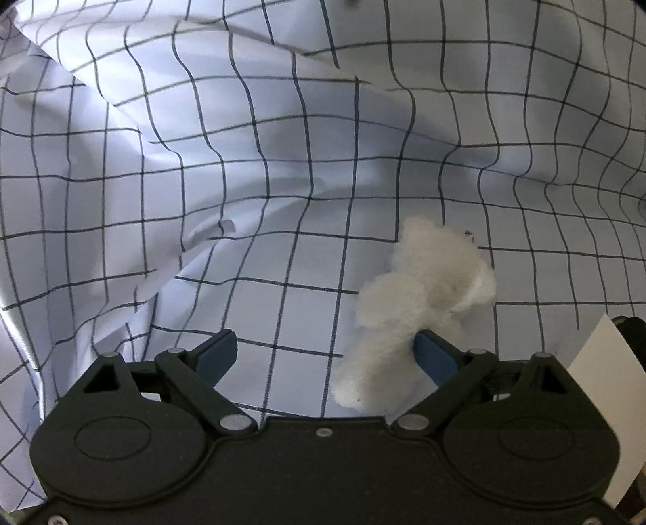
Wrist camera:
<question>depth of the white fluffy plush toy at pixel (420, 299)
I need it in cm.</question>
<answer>13 cm</answer>
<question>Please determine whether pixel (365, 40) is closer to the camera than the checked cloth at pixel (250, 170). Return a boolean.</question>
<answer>true</answer>
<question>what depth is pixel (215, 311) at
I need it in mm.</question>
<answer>210 mm</answer>
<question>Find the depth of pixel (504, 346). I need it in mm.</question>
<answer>176 mm</answer>
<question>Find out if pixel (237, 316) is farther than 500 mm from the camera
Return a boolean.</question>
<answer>false</answer>
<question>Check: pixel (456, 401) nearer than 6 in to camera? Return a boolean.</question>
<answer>true</answer>
